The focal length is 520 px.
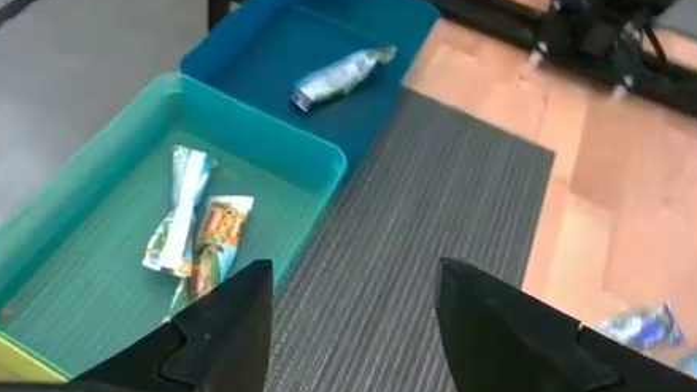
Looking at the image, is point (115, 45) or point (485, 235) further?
point (115, 45)

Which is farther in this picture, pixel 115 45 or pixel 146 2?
pixel 146 2

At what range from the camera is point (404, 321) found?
1.411 feet

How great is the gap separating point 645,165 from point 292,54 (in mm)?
414

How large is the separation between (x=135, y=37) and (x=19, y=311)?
62.95 inches

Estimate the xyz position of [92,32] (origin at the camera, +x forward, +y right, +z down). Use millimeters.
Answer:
(1704, -896, -575)

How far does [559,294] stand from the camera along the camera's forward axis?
48.0 centimetres

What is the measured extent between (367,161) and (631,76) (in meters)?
0.368

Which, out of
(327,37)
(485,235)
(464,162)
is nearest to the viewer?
(485,235)

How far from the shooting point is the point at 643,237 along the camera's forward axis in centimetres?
54.2

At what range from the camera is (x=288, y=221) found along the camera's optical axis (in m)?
0.458

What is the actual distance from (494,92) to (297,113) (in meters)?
0.246

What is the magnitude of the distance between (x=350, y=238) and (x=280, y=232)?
2.50 inches

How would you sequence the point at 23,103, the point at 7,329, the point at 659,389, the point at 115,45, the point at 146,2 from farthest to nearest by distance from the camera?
the point at 146,2, the point at 115,45, the point at 23,103, the point at 7,329, the point at 659,389

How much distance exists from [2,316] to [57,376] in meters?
0.109

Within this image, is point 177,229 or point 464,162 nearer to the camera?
point 177,229

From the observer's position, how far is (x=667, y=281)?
51.5 centimetres

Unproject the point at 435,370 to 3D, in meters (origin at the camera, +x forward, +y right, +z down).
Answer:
(0.412, 0.067, 0.137)

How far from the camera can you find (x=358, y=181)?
0.506m

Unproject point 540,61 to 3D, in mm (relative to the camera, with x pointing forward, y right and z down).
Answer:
(684, 243, -173)

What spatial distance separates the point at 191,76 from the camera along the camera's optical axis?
0.480 meters

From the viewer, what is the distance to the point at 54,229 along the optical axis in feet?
1.250

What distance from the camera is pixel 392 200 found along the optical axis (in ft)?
1.643
